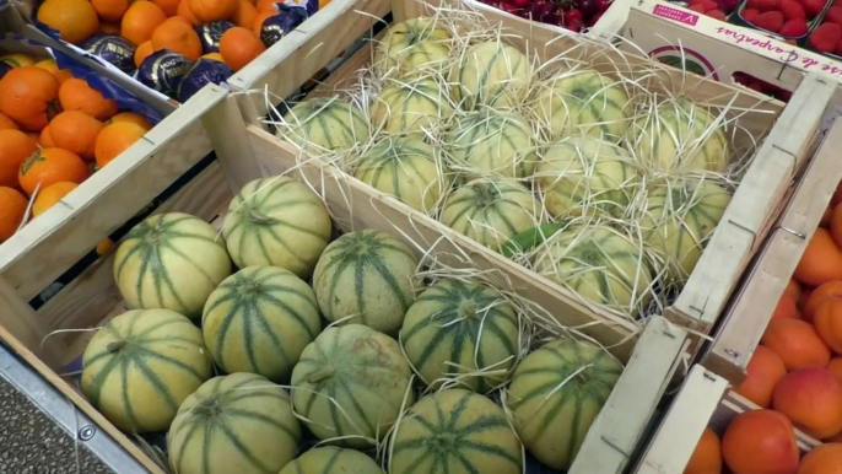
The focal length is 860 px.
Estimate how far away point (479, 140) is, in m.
0.93
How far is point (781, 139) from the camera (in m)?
0.82
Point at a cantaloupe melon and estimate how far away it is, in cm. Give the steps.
Location: (144, 369)
Edge pixels: (97, 409), (194, 326)
Size in pixels = √((194 - 97)² + (409 - 326)²) = 128 px
Real size ≈ 11.5 cm
Distance = focal length × real size / size in pixels = 860 × 11.5 / 128 = 77.3 cm
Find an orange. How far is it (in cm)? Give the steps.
Location: (50, 168)
Edge pixels: (17, 174), (84, 162)
Size in pixels = √((84 - 17)² + (174 - 162)²) = 68 px
Real size ≈ 7.8 cm
Distance = focal length × real size / size in pixels = 860 × 7.8 / 68 = 98.6 cm
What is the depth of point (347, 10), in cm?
100.9
